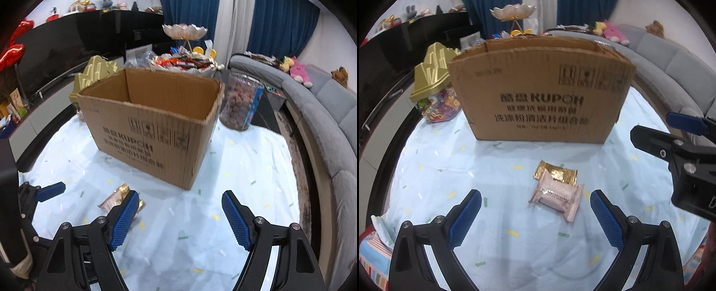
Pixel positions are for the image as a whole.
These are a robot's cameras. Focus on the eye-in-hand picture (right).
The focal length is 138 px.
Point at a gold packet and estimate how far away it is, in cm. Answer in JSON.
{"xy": [557, 173], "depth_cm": 19.1}
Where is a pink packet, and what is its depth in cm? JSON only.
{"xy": [557, 199], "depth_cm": 15.2}
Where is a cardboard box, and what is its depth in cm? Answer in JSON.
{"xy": [542, 94], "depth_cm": 15.4}
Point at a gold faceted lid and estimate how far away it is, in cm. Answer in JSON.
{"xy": [430, 73], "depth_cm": 19.7}
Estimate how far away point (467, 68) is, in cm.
12.3
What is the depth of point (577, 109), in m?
0.168
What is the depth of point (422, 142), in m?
0.244
